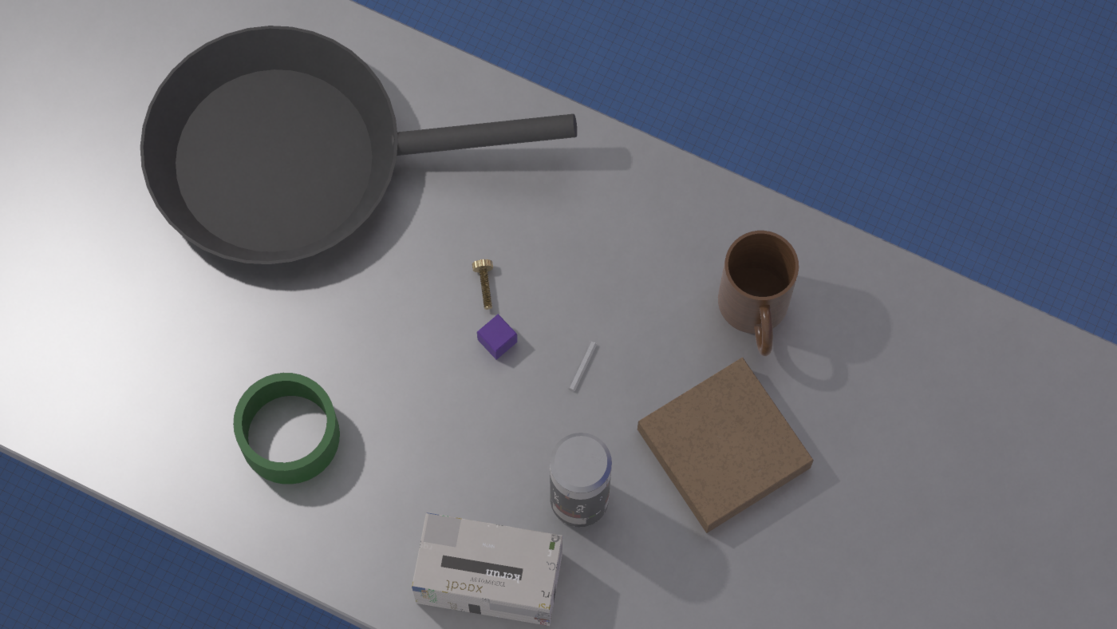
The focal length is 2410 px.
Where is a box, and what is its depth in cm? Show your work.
Pixel: (724, 445)
Edges: (688, 390), (761, 498)
Apparent span = √((761 - 688)² + (498 - 390)²) = 130 px
Physical span ≈ 11.8 cm
Distance from the camera = focal length · physical span / apparent span = 2410 · 11.8 / 130 = 218.8 cm
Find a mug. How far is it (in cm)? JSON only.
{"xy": [758, 284], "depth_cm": 223.9}
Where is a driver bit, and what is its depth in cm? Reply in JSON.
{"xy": [582, 366], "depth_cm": 221.1}
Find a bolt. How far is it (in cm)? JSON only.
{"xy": [484, 279], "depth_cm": 223.1}
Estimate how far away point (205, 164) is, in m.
2.276
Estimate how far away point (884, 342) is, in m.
2.226
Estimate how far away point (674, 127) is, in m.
3.201
